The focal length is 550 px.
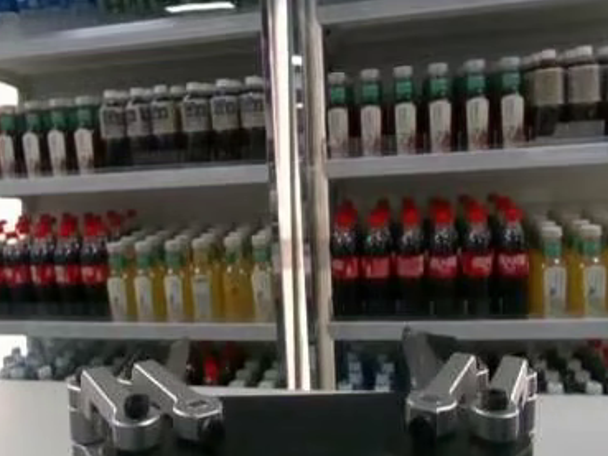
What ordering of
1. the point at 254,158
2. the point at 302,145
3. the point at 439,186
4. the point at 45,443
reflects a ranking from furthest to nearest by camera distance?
1. the point at 439,186
2. the point at 254,158
3. the point at 302,145
4. the point at 45,443

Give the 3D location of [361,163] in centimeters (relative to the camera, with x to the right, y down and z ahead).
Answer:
(12.2, -13.8, 118.0)

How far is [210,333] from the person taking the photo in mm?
1246

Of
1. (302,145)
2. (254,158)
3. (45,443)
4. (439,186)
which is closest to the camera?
(45,443)

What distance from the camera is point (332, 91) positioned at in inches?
47.30

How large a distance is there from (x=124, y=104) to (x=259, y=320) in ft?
2.009

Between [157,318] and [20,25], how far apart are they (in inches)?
32.51

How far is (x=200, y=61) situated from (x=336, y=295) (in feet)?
2.482

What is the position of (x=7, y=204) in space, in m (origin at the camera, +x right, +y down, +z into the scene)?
(-0.989, -0.077, 1.776)

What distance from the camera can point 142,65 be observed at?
152.9 centimetres

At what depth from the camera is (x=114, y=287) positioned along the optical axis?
1302 mm

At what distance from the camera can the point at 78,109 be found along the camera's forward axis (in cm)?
131.9

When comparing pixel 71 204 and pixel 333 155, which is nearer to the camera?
pixel 333 155

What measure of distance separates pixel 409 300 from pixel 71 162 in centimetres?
88.3

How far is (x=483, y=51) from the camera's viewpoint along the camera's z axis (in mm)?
1399

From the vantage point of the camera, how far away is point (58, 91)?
1.657m

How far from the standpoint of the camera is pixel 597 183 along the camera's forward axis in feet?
4.694

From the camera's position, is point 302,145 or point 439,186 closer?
point 302,145

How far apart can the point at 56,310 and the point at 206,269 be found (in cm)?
42.1

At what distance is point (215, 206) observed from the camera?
1.567 metres

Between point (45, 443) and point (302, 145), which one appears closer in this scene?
point (45, 443)

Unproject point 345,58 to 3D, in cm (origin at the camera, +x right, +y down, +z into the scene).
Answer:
(10.4, -43.8, 141.7)

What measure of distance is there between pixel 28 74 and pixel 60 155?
0.475 meters
